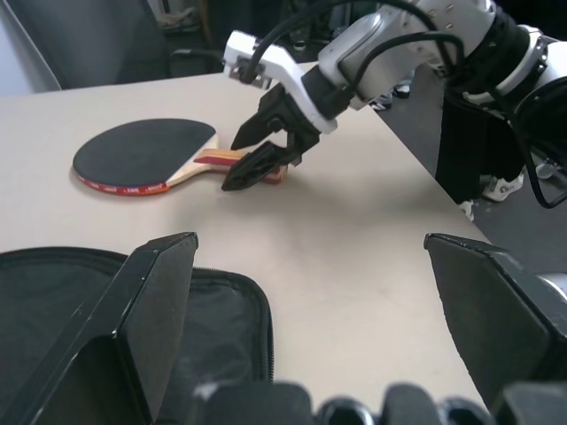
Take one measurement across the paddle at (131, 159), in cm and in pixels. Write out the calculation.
Actual size ≈ 16.0 cm
Edges: (75, 170), (218, 144)
Apparent size = √((218 - 75)² + (170 - 144)²) = 145 px
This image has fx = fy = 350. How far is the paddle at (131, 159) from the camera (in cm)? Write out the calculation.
Distance = focal length × actual size / apparent size = 350 × 16.0 / 145 = 38.6 cm
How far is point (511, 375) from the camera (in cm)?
6.7
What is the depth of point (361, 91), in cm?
29.7
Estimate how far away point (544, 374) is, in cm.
6.1
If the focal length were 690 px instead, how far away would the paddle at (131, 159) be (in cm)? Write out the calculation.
Distance = focal length × actual size / apparent size = 690 × 16.0 / 145 = 76.1 cm
